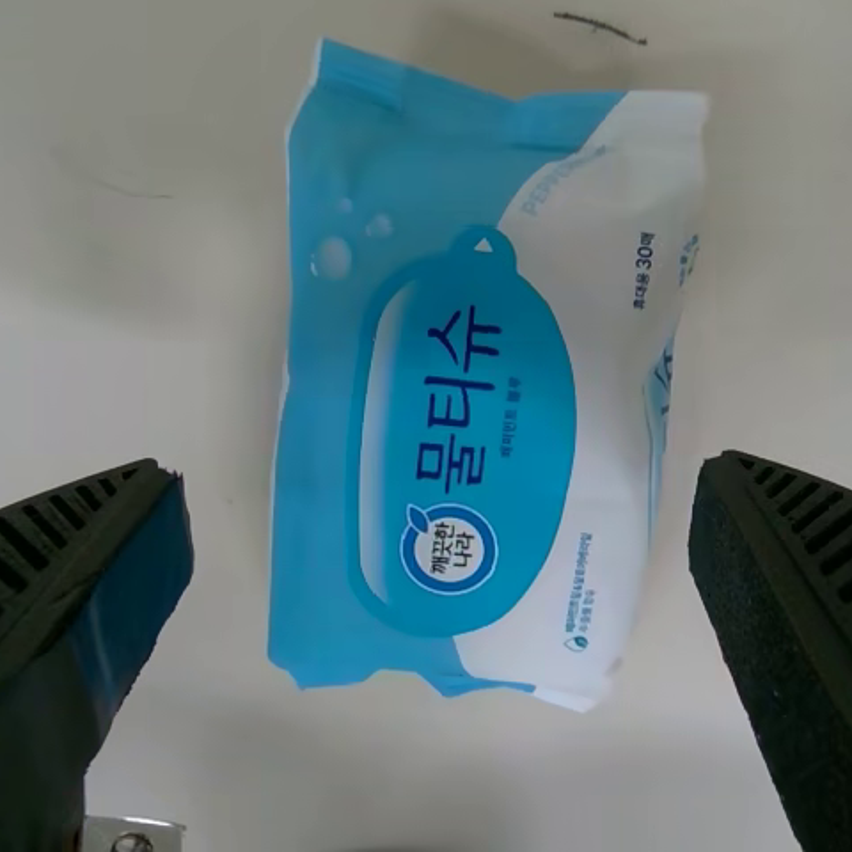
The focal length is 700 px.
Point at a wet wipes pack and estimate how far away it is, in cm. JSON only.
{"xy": [494, 249], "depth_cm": 11.9}
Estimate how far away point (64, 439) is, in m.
0.183
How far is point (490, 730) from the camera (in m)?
0.206
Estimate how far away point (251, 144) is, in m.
0.167
